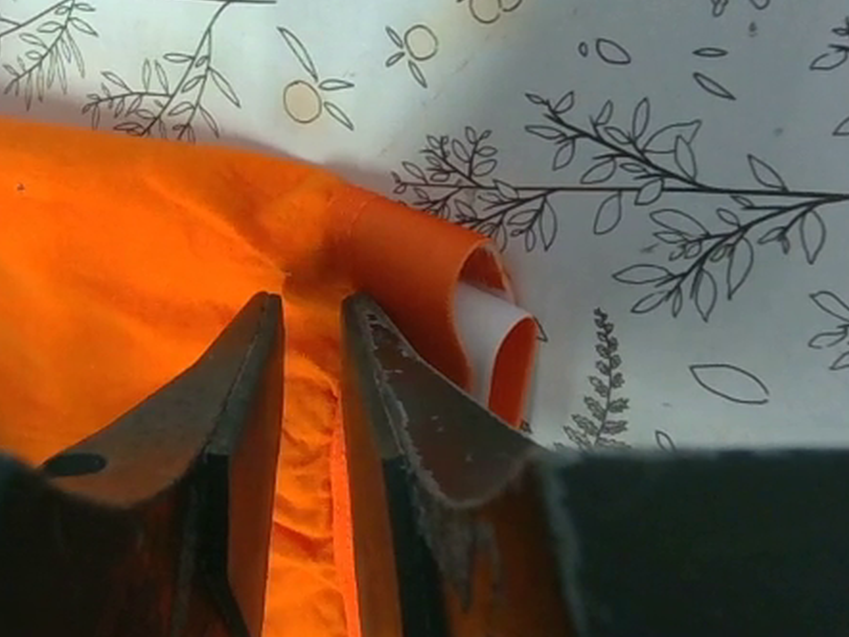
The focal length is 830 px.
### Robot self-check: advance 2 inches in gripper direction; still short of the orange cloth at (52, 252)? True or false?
False.

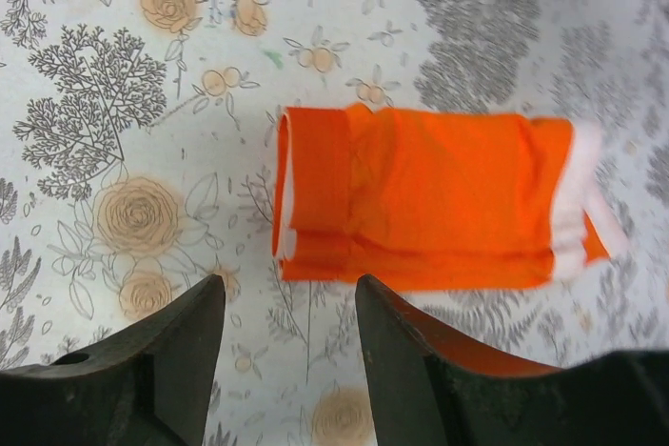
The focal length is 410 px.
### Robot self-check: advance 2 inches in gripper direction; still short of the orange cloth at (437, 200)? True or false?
True.

